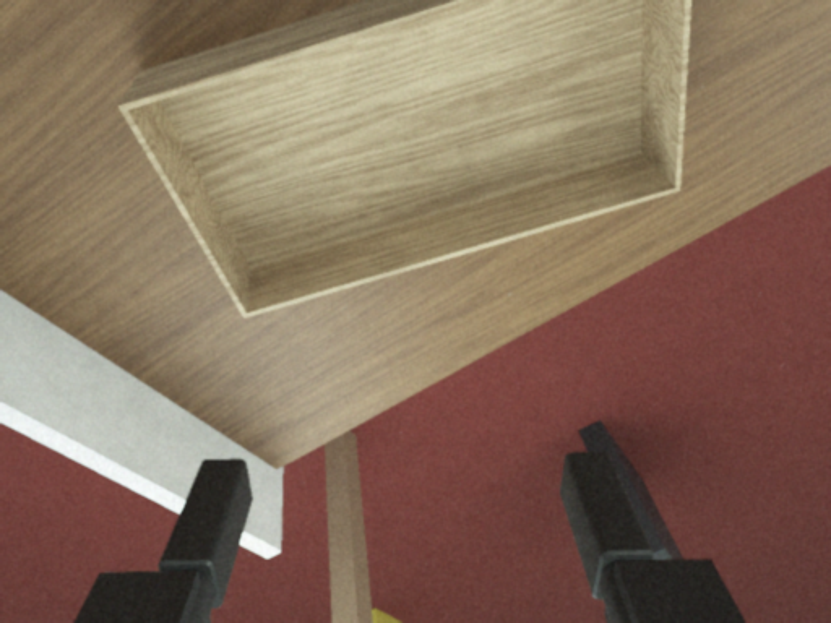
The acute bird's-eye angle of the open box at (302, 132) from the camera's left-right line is 14 degrees.
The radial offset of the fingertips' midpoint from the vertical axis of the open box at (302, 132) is 4.2 inches.
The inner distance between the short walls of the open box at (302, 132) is 14.8 inches.
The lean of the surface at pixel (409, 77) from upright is 90 degrees.
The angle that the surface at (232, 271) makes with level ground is 89 degrees.
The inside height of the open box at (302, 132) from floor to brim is 2.6 inches.
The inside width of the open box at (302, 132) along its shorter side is 7.3 inches.
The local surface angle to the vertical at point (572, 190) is 0 degrees.
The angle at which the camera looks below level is 50 degrees.
